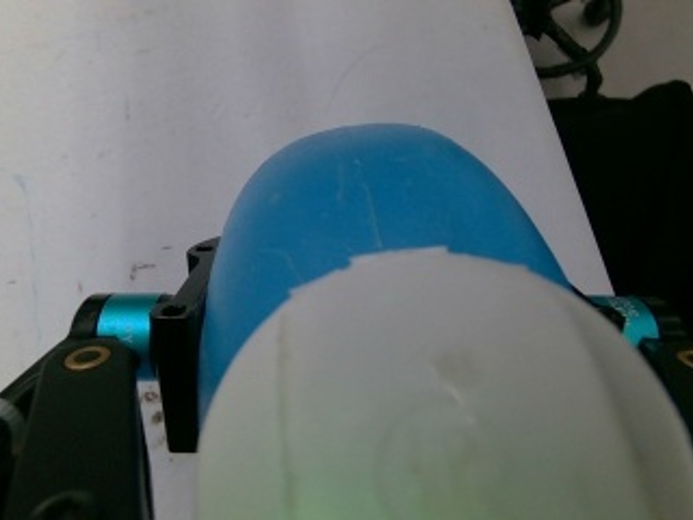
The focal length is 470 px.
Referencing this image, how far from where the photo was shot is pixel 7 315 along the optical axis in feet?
0.802

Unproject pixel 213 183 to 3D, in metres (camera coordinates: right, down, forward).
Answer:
(-0.075, -0.043, 0.260)

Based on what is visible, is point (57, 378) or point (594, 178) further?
point (594, 178)

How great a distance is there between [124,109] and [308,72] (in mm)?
111

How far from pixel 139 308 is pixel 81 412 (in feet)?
0.104

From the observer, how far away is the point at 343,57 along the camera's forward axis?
0.278 meters

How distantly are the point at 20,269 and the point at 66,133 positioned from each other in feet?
0.274

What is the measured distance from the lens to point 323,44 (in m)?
0.280

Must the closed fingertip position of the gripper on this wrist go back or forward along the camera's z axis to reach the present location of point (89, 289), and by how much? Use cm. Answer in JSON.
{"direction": "forward", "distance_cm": 13.4}

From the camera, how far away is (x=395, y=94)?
27.2cm

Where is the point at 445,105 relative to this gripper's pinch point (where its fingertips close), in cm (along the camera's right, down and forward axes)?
(5.2, -9.6, 15.7)

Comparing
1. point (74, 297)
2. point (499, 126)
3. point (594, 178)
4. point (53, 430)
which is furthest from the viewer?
point (594, 178)

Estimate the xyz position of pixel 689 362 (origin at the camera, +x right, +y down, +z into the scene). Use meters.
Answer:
(0.059, 0.018, 0.084)

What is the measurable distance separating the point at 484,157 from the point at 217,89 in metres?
0.158

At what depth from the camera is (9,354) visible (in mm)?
240

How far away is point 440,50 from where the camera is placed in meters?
0.278

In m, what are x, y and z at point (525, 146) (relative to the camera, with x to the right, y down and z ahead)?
(0.099, -0.063, 0.266)

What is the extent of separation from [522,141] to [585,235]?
61 mm

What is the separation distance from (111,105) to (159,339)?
0.770ft

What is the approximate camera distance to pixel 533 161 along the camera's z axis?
0.264m

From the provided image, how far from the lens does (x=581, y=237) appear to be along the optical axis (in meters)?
0.255

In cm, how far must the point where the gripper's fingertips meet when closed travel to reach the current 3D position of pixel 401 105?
18.6

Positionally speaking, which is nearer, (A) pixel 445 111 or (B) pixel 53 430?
(B) pixel 53 430

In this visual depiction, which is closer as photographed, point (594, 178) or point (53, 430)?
point (53, 430)

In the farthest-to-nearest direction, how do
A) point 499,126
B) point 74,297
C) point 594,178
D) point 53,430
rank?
point 594,178, point 499,126, point 74,297, point 53,430

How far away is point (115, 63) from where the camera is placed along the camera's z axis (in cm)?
27.8

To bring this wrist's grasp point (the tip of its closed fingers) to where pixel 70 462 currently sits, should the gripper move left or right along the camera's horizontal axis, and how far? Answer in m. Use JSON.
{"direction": "left", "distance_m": 0.040}
